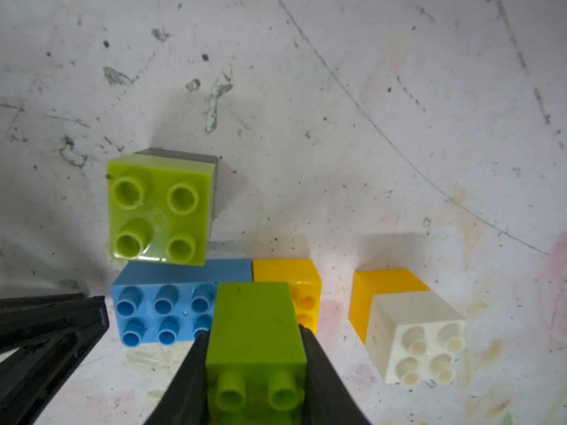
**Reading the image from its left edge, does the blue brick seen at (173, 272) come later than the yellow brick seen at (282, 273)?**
No

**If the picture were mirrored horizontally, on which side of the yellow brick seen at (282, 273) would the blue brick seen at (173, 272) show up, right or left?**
Right

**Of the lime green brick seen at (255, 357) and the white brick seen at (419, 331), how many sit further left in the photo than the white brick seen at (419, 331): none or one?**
One

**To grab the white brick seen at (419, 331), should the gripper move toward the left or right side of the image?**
Right

